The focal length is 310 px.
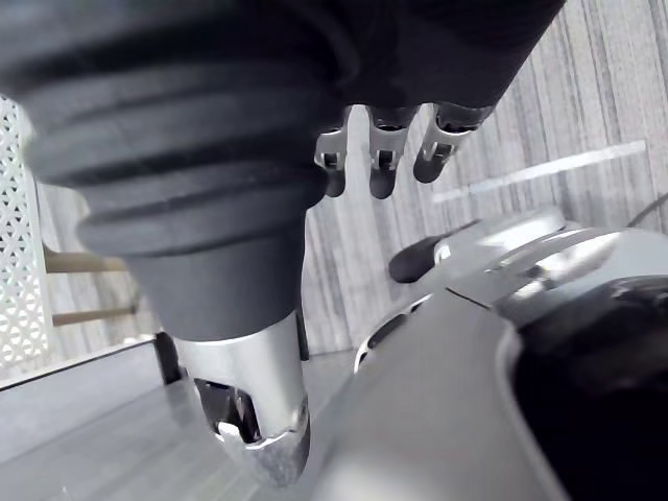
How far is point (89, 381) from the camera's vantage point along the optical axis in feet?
2.134

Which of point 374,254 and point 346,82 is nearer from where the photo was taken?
point 346,82

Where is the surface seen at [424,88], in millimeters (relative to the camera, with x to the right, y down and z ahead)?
(23, -40, 73)

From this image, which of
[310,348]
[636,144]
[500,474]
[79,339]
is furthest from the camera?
[79,339]

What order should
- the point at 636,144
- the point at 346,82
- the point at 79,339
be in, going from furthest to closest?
the point at 79,339 → the point at 636,144 → the point at 346,82

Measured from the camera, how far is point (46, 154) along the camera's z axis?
0.046 m

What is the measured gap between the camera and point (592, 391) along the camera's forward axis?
0.110 metres

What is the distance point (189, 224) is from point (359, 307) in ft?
1.984

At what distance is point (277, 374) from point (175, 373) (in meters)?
0.861

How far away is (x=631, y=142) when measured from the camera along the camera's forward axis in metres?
0.465

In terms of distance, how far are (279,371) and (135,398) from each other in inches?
31.88

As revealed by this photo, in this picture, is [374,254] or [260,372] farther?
[374,254]

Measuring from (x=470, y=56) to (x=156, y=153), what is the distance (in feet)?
0.201

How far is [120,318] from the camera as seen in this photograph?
86.0 cm

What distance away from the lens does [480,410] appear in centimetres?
10.5

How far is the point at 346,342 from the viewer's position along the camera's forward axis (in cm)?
65.3

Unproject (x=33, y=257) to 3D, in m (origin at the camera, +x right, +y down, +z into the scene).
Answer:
(-0.282, -0.005, 0.306)

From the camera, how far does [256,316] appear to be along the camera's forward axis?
0.211 feet

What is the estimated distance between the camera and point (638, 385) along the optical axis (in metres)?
0.107

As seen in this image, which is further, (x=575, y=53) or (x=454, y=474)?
(x=575, y=53)

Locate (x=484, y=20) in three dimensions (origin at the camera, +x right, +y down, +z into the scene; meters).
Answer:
(0.027, -0.040, 0.053)

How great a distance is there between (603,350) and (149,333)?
92.6 centimetres

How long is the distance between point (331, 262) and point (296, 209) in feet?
1.945
